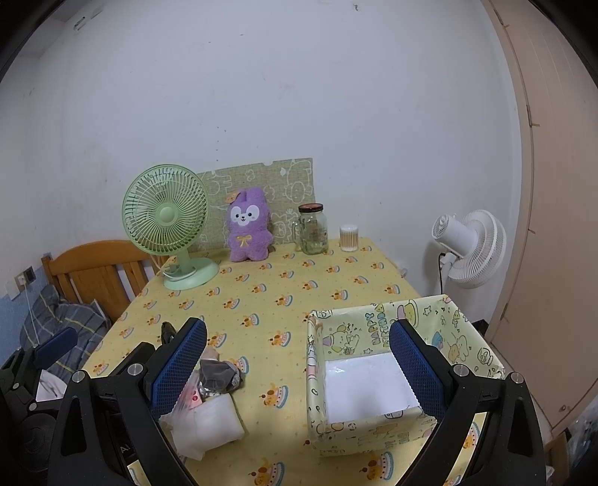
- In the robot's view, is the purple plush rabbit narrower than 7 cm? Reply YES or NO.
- NO.
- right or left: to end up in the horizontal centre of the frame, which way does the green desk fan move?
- Right.
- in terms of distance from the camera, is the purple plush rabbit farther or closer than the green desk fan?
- Farther.
